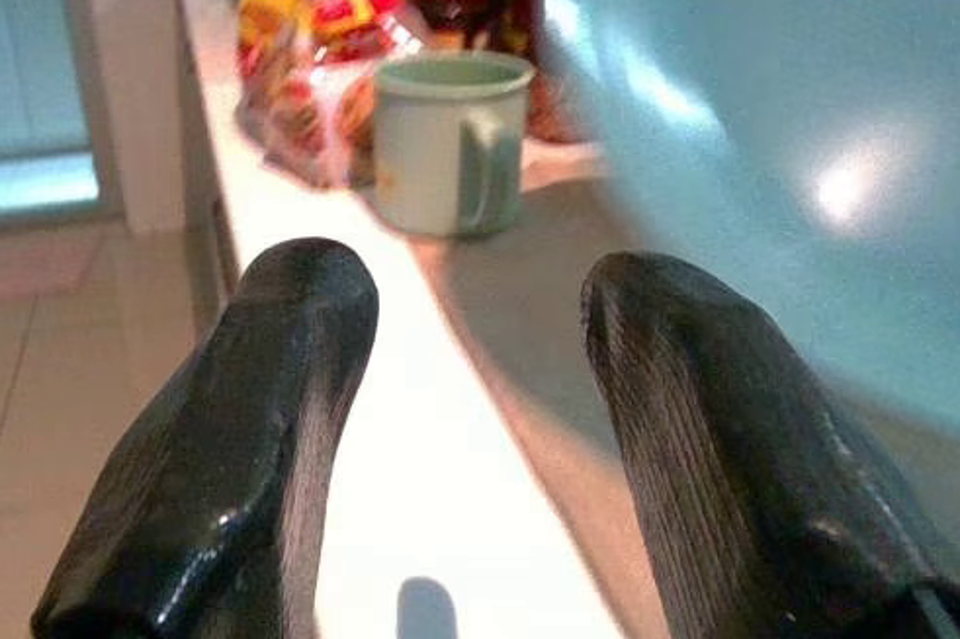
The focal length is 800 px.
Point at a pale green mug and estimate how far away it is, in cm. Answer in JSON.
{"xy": [448, 141], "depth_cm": 37.0}
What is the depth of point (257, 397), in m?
0.066
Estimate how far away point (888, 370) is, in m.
0.155
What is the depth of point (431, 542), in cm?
21.9
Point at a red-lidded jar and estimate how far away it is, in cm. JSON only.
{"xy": [448, 2], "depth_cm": 52.4}
